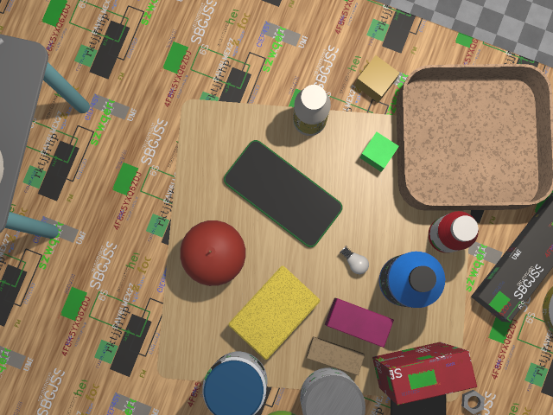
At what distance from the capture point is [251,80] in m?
1.143

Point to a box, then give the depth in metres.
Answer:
(424, 372), 0.936 metres

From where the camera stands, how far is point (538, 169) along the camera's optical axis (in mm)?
1123

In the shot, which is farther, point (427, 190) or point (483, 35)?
point (483, 35)

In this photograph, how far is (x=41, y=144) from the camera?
3.723 ft

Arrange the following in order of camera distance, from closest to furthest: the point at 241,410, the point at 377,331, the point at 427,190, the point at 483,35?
the point at 241,410 < the point at 377,331 < the point at 427,190 < the point at 483,35

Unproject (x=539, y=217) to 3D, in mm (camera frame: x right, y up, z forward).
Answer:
(335, -13, 1082)

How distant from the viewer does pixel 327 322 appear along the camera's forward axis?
1057 millimetres

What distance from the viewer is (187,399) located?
3.612 feet

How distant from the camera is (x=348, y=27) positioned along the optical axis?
1.150 metres

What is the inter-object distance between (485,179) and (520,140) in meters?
0.071

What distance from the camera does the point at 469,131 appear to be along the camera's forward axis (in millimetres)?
1131

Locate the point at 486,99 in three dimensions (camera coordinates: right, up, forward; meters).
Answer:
(0.281, 0.144, 1.135)

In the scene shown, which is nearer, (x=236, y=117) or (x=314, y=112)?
(x=314, y=112)

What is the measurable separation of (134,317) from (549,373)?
54.4 centimetres

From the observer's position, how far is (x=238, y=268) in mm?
1062

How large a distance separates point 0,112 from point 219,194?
0.320 m

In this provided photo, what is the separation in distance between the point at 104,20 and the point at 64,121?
148 millimetres
